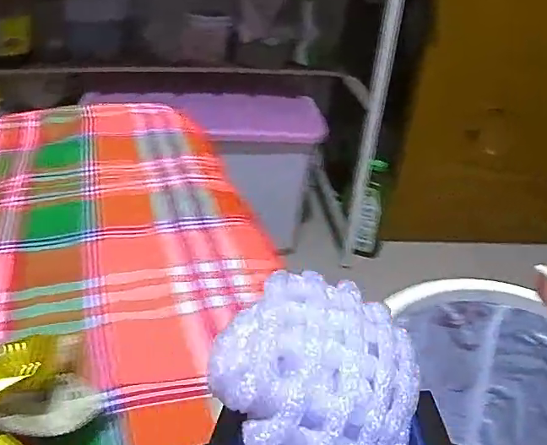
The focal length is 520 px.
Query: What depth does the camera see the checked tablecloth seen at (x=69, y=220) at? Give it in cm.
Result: around 34.4 centimetres
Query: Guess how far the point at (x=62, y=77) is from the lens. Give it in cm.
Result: around 119.7 centimetres
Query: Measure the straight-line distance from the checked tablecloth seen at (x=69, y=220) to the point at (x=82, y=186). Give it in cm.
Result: around 5.3 centimetres
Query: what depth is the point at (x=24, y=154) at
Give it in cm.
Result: around 43.1 centimetres
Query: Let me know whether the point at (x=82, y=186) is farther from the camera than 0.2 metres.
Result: yes
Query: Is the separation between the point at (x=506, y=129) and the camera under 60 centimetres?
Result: no
